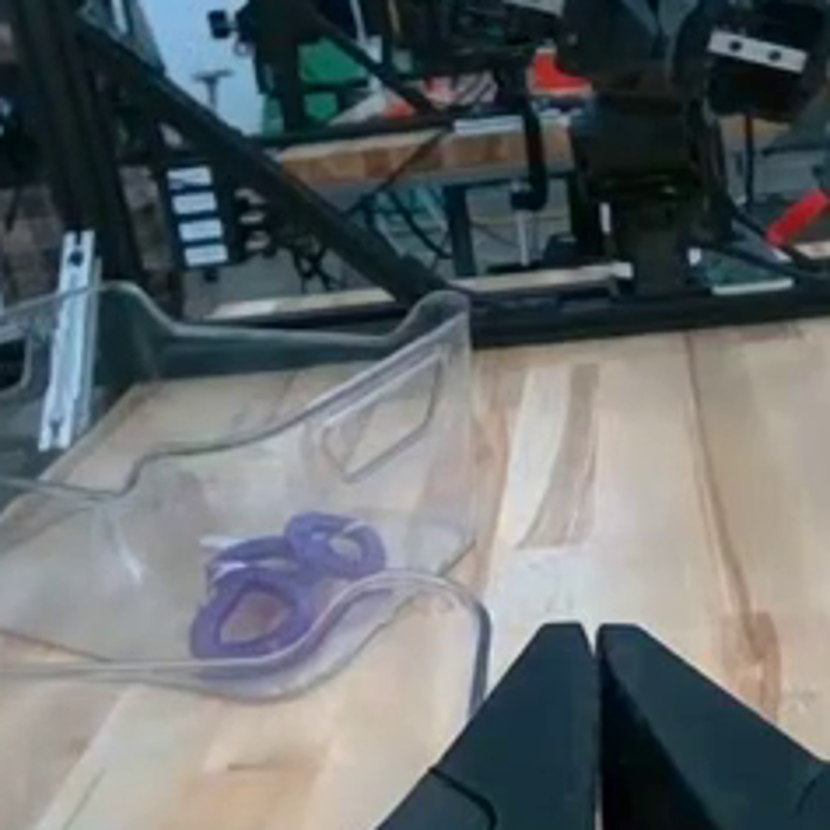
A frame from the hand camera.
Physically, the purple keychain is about 3.2 in in length.
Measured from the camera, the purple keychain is 16.3 in away.
